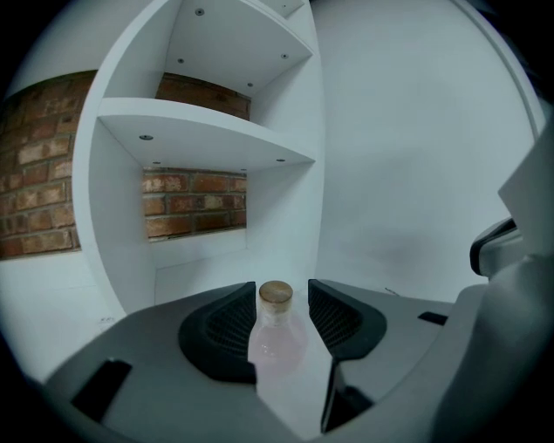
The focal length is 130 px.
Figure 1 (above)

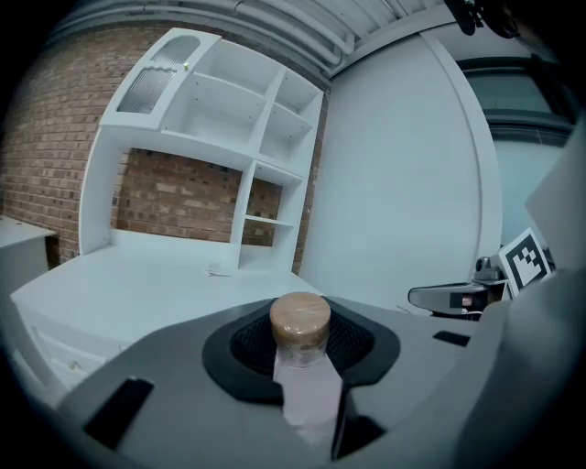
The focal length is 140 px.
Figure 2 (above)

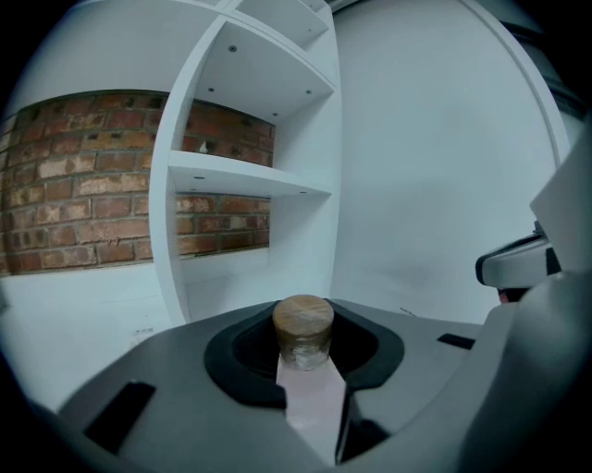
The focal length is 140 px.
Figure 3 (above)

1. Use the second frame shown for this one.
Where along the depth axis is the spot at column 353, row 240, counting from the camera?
About 78.6 cm from the camera.
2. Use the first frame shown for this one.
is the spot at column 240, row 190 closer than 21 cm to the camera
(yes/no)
No.
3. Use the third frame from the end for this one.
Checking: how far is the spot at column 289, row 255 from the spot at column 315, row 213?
10.8 cm or so.
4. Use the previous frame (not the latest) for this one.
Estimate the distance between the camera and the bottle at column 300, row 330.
It's roughly 7.4 cm from the lens.
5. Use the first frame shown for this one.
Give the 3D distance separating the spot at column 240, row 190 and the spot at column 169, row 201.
Roughly 22.5 cm in a straight line.
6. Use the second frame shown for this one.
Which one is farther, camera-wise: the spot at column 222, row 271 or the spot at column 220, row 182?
The spot at column 220, row 182, it's more distant.
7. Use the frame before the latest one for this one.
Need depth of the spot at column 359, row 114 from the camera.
The spot at column 359, row 114 sits about 79.7 cm away.
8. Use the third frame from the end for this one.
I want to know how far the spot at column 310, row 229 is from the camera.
It's 23.2 cm away.
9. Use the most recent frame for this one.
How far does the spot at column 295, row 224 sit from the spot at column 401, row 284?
It's about 47.1 cm.
